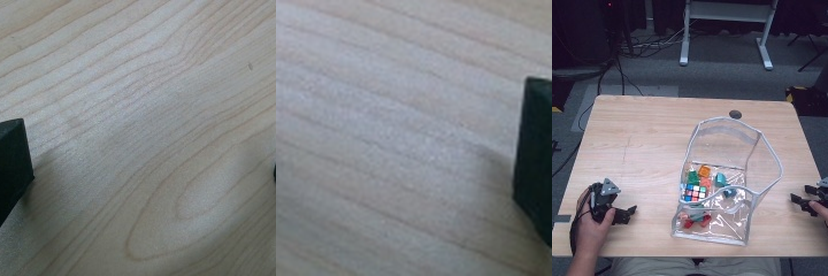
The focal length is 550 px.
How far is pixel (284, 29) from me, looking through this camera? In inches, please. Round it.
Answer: 5 inches
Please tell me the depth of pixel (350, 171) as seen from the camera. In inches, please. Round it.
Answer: 4 inches
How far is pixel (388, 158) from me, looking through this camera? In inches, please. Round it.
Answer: 4 inches
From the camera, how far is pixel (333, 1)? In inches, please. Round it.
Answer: 5 inches
